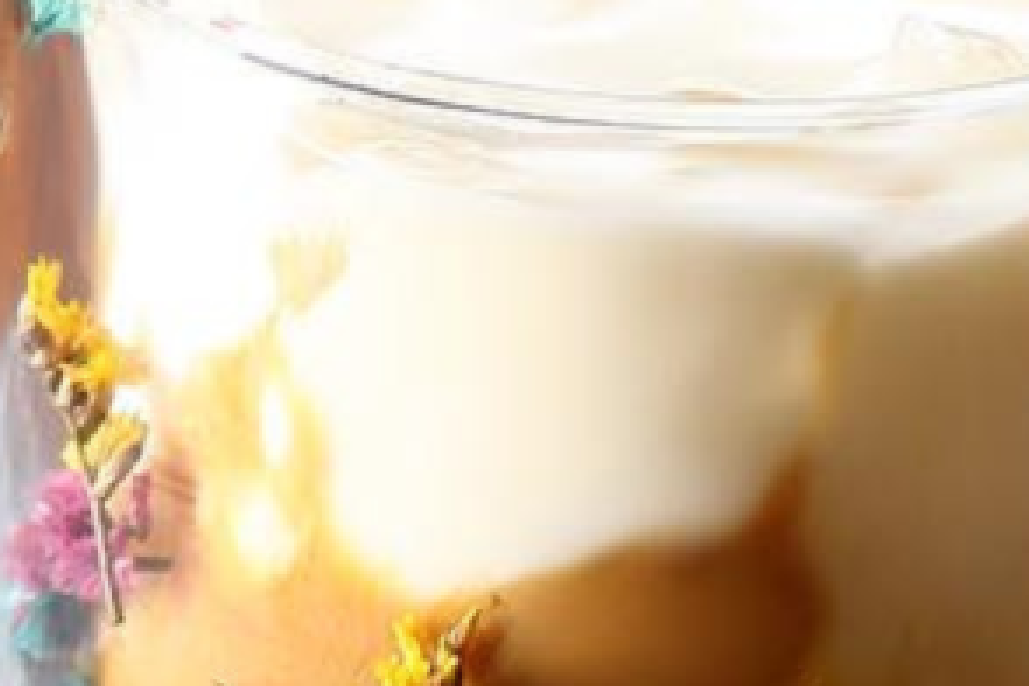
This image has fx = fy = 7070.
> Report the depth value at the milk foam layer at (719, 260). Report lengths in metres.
0.389 m
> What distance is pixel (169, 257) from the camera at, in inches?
16.0 in
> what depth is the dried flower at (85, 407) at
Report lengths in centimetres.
41.6 cm
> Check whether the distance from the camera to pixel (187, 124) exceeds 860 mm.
no
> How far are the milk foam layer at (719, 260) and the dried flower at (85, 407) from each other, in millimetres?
47 mm
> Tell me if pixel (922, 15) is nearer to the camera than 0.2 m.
no
